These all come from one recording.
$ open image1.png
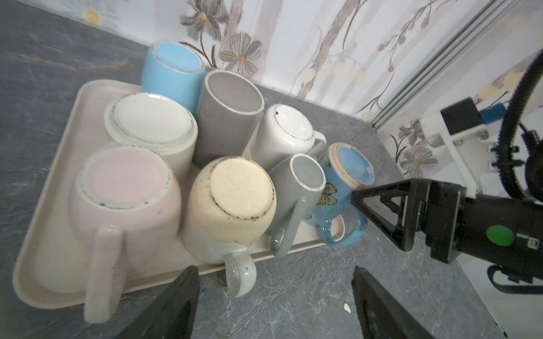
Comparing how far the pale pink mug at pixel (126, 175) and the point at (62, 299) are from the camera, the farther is the point at (62, 299).
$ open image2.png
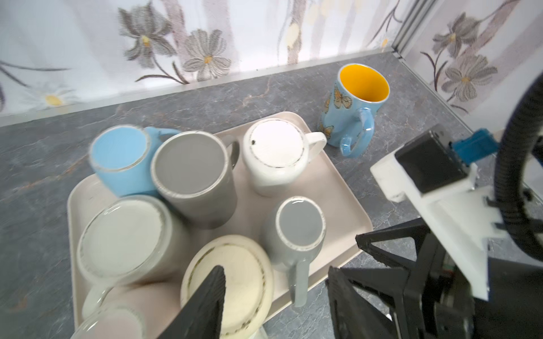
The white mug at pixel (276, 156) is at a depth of 243 mm.
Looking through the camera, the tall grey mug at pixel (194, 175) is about 190 mm away.
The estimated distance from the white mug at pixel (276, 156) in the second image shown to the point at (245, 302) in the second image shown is 149 mm.
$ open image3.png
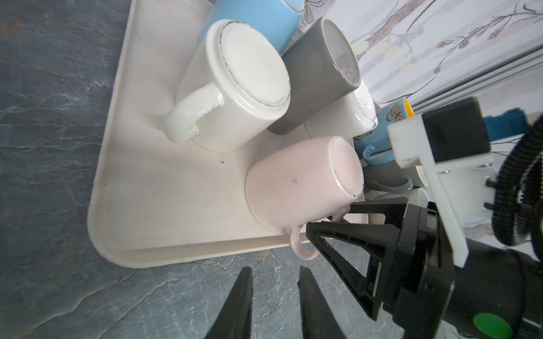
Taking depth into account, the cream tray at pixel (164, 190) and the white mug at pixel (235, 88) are 98 mm apart.
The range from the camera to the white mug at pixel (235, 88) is 133 mm.
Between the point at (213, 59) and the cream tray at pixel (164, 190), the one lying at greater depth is the cream tray at pixel (164, 190).
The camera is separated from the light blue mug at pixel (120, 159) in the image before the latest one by 197 mm.
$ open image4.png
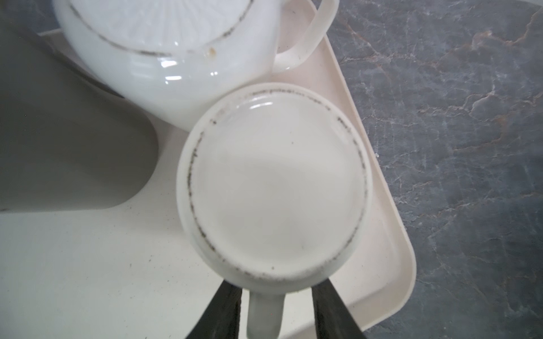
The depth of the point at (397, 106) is 181 mm.
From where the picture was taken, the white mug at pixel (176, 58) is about 61 mm away.
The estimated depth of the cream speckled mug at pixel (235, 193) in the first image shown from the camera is 178 mm.
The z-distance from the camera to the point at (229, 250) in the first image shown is 183 mm.
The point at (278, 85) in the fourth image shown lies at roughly 72 mm from the camera.
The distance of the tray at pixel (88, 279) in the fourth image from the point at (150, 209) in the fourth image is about 57 mm.
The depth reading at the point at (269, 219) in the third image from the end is 213 mm.
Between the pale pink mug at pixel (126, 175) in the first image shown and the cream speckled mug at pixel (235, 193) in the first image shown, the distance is 82 mm.
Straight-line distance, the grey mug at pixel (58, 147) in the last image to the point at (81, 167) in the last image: 16 mm.
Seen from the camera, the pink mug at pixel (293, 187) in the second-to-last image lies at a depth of 169 mm.
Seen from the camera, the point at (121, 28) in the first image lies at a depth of 384 mm.
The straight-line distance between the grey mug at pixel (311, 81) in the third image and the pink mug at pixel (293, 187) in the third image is 102 mm.
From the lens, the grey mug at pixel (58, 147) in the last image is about 78 mm away.
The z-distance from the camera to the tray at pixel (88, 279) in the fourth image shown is 131 mm.
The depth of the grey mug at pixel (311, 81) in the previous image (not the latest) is 191 mm.
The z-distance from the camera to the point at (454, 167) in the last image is 178 mm.
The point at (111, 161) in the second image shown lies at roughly 194 mm from the camera.
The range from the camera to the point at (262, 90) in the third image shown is 148 mm.
